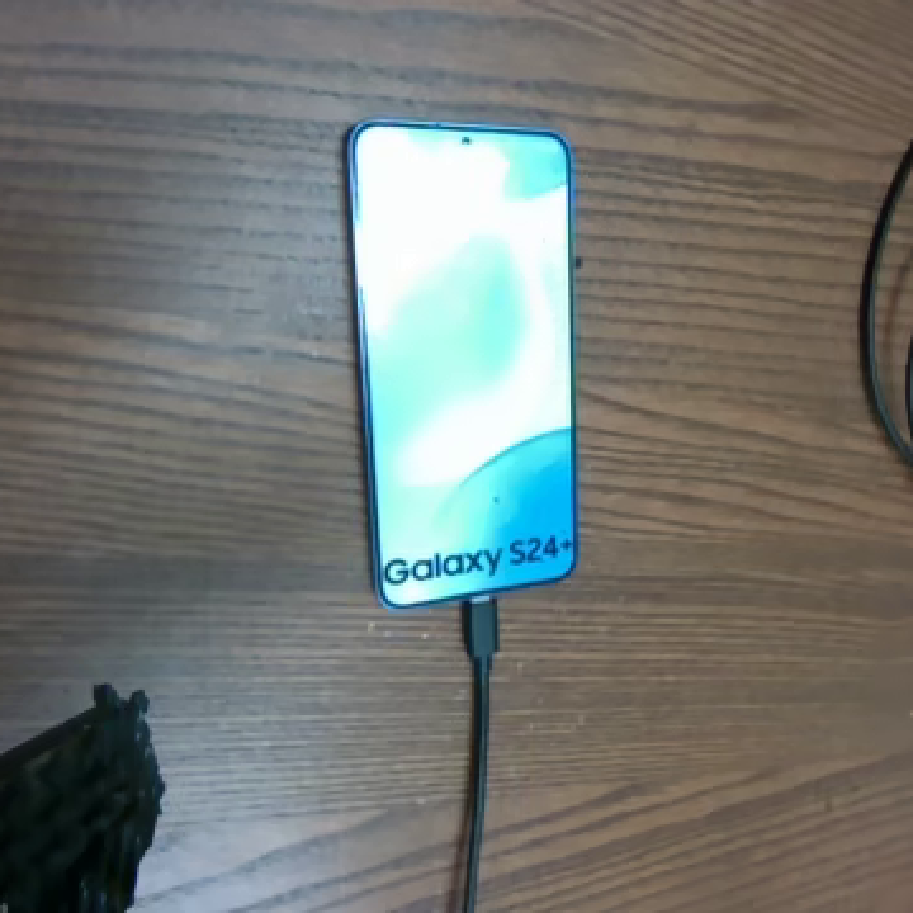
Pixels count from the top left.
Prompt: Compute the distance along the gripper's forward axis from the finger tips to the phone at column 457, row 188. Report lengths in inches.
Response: About 8.1 inches

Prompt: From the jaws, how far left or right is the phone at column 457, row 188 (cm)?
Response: Left: 3.0 centimetres

